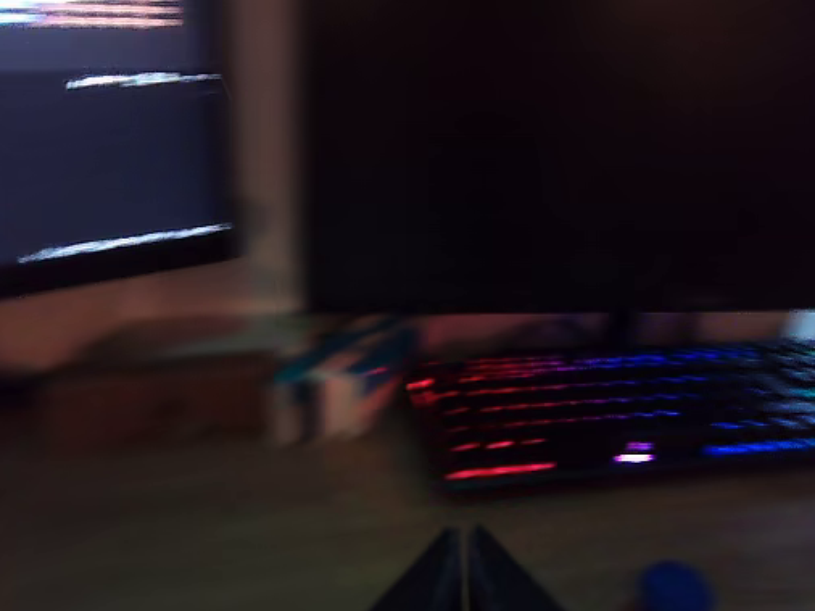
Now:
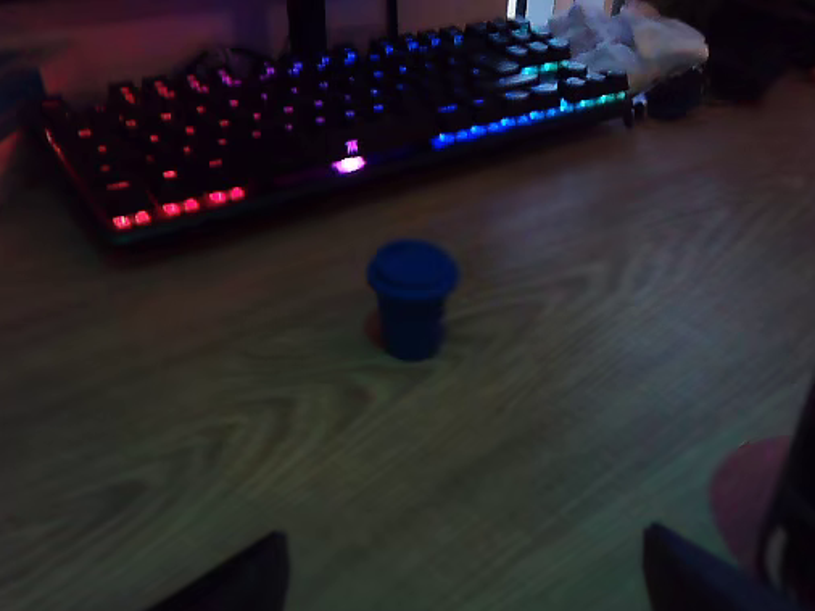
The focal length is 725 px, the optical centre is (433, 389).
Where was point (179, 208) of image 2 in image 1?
[500, 472]
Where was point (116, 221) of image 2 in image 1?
[457, 474]
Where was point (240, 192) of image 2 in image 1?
[549, 466]
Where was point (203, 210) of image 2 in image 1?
[517, 475]
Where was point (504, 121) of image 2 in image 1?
[770, 443]
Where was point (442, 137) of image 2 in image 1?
[711, 448]
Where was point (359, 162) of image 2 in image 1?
[641, 457]
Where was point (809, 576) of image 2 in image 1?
out of view
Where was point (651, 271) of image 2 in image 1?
out of view
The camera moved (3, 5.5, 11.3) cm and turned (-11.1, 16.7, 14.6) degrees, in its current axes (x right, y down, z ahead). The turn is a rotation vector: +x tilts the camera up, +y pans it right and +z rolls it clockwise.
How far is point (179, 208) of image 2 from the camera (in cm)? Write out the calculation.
In image 1: (500, 472)
Lens distortion: small
With the camera's turn undone = (500, 472) rotated by (11.1, -16.7, -14.6) degrees = (289, 339)
Shift in y = 339 − 208 = 131 px
Pixels from centre = 339 − 389 = -50 px
Depth = (focal length × move down − pixels from centre × move ahead) / shift = (725 × 5.5 − (-50) × 11.3) / 131 = (3987.5 − (-565)) / 131 = 4552.5 / 131 = 34.8 cm
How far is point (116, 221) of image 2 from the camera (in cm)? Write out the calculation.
In image 1: (457, 474)
Lens distortion: small
With the camera's turn undone = (457, 474) rotated by (11.1, -16.7, -14.6) degrees = (247, 353)
Shift in y = 353 − 221 = 132 px
Pixels from centre = 353 − 389 = -36 px
Depth = (focal length × move down − pixels from centre × move ahead) / shift = (725 × 5.5 − (-36) × 11.3) / 132 = (3987.5 − (-406.8)) / 132 = 4394.3 / 132 = 33.3 cm
